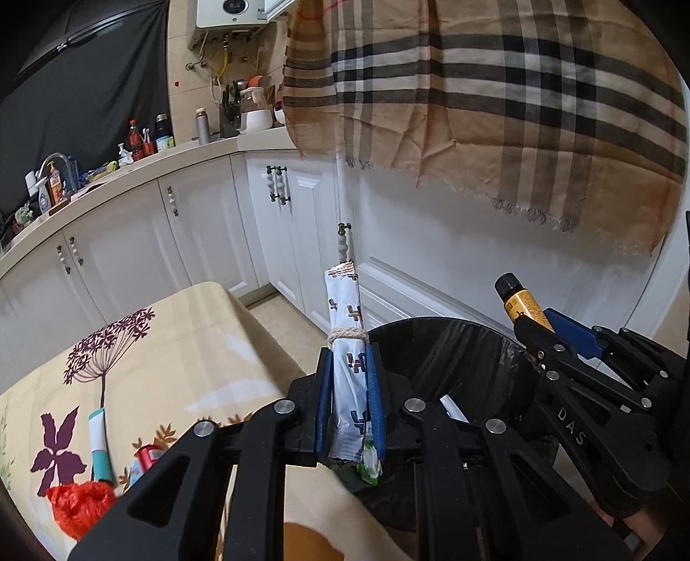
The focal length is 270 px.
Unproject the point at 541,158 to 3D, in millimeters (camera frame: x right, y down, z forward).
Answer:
(197, -134, 192)

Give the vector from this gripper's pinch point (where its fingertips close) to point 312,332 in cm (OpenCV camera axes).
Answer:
(-15.2, 14.4, 94.7)

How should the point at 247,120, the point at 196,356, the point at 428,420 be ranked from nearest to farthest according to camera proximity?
the point at 428,420, the point at 196,356, the point at 247,120

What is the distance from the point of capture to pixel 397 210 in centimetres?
45.4

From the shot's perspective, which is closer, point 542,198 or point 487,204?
point 542,198

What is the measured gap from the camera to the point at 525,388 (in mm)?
260

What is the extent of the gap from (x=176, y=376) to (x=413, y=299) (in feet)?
1.442

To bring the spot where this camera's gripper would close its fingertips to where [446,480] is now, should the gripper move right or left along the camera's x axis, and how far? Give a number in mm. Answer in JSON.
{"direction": "right", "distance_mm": 23}

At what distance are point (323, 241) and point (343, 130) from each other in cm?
33.8

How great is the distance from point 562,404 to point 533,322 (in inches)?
3.11

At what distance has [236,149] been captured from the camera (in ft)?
2.754

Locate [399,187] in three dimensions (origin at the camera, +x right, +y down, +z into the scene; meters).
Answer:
(0.087, -0.176, 0.428)

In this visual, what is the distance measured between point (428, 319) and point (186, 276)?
99.1 cm

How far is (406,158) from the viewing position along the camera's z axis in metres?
0.310

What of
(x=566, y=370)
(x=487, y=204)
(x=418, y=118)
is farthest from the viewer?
(x=487, y=204)

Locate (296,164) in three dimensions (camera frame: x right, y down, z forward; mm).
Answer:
(-139, -332, 638)

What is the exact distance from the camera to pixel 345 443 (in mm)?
81

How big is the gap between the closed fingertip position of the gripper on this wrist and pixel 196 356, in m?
0.164

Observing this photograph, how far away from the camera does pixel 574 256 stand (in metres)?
0.241

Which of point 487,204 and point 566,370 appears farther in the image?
point 487,204

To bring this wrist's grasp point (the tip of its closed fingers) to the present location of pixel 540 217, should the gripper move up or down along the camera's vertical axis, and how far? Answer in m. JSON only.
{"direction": "up", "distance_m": 0.114}

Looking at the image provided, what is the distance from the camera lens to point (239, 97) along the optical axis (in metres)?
0.975

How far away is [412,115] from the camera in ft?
0.893

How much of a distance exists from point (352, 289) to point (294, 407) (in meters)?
0.081

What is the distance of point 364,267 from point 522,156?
1.418ft

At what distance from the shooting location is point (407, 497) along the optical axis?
8.45 inches
